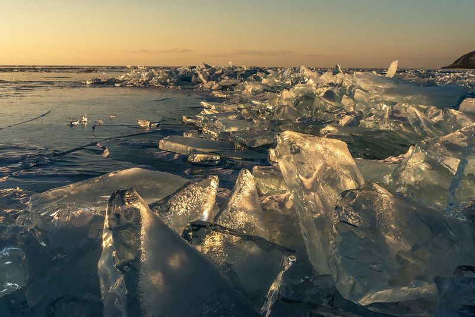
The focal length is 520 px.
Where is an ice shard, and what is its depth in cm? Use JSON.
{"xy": [316, 185], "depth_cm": 230.2}
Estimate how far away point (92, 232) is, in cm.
228.5
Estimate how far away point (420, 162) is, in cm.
267.6
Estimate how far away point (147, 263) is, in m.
1.902
